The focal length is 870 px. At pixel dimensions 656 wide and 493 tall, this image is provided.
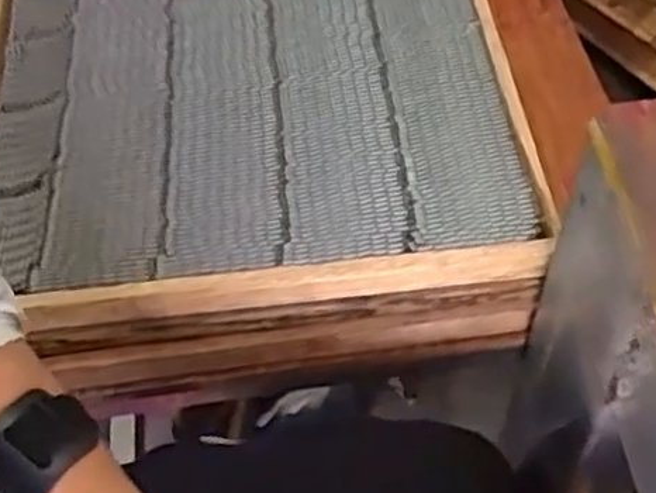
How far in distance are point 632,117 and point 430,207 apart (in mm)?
174

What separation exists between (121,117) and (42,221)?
94 millimetres

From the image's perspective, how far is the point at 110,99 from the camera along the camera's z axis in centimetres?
60.8

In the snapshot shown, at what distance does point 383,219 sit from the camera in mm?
555

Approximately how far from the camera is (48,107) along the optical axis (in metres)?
0.616

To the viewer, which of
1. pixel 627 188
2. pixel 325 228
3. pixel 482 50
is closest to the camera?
pixel 627 188

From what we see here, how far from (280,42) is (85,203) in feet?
0.653

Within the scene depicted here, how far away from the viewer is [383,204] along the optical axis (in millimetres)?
561

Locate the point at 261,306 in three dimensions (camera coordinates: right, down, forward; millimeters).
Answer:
(-43, 38, 555)

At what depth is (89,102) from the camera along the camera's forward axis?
0.606 m

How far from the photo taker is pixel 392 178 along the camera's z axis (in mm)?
575

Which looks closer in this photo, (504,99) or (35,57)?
(504,99)

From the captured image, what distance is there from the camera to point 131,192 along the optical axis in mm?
575

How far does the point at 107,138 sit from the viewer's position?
23.50 inches

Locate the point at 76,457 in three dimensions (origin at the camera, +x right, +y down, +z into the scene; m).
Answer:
(-0.101, 0.084, 0.353)

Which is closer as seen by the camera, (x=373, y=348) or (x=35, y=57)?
(x=373, y=348)

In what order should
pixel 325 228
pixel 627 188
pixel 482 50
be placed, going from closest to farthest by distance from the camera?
pixel 627 188 → pixel 325 228 → pixel 482 50

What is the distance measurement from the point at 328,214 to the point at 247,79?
0.466ft

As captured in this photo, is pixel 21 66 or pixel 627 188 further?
pixel 21 66

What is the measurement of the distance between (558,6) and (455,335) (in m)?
0.361

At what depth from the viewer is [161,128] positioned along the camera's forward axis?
608mm

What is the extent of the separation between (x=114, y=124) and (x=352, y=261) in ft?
0.651

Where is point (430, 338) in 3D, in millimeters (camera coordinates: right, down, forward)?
(68, 62, 595)
